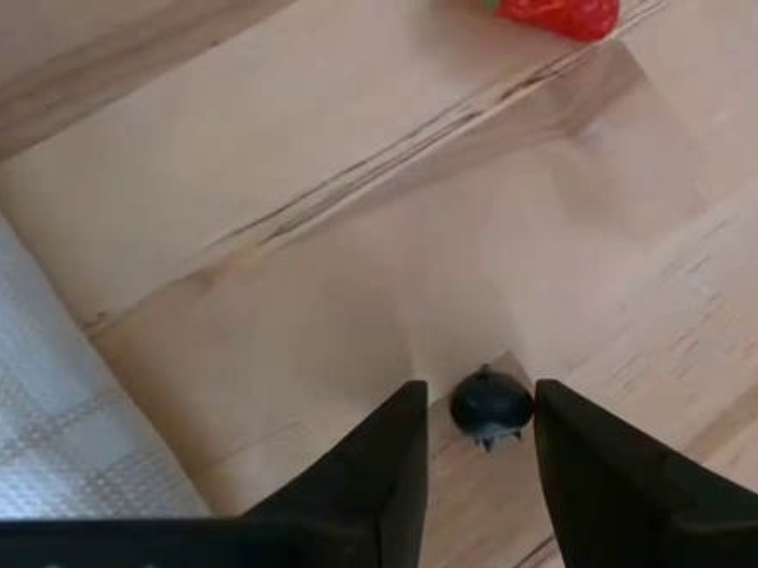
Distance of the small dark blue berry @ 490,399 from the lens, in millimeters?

Around 106 millimeters.

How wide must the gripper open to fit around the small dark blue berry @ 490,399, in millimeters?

Around 15 millimeters.

